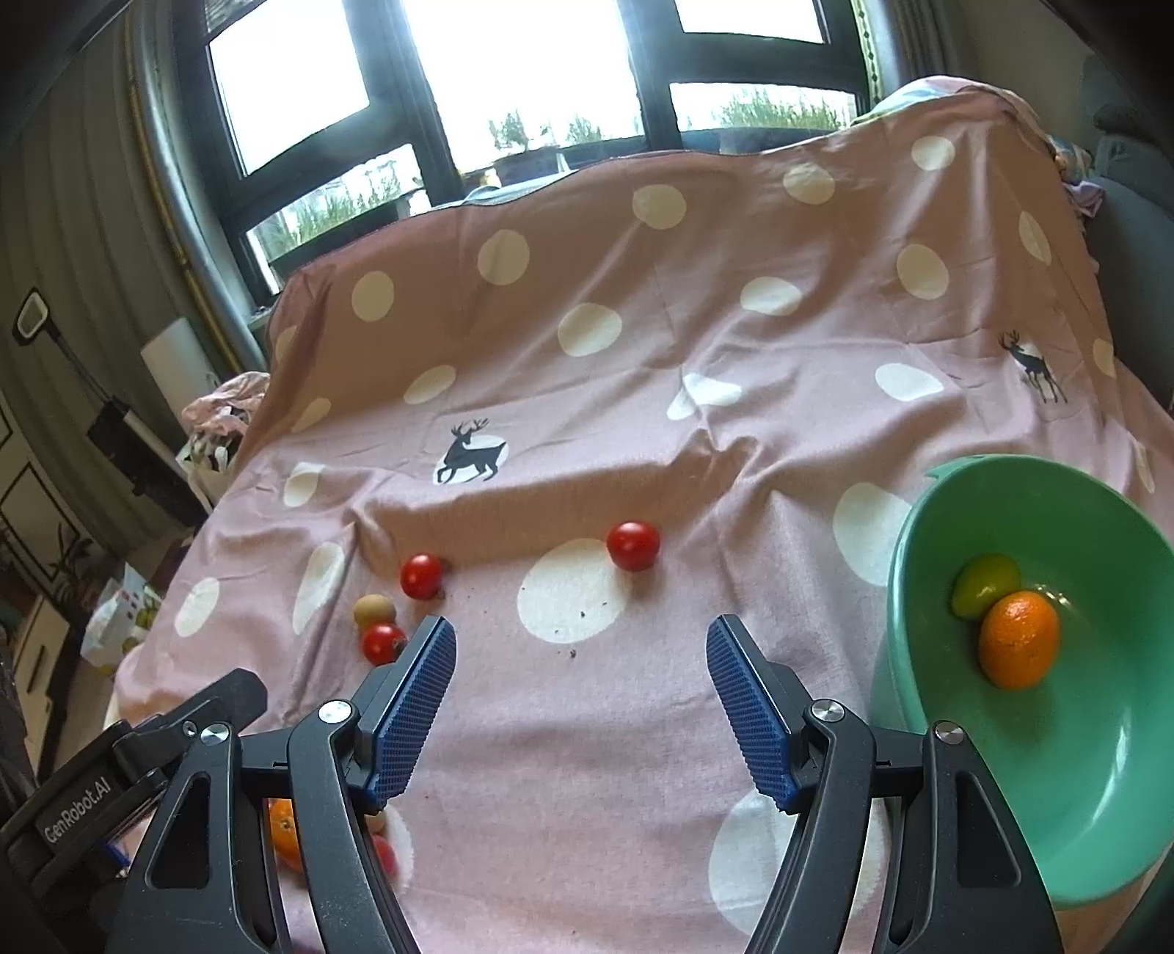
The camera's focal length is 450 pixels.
**Question:** More than 1 cm wide: is that true of the lone tomato? Answer in JSON.
**Answer:** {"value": true}

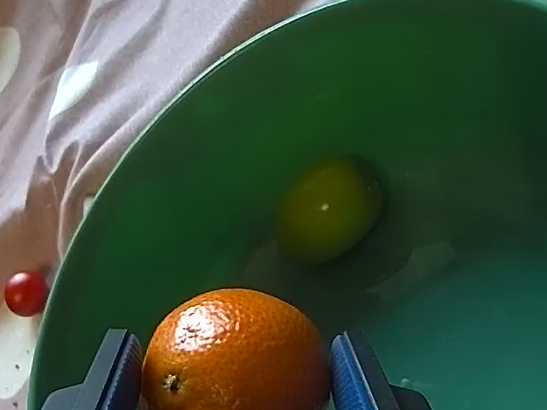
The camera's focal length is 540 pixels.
**Question:** More than 6 cm wide: is that true of the green fruit? Answer in JSON.
**Answer:** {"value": false}

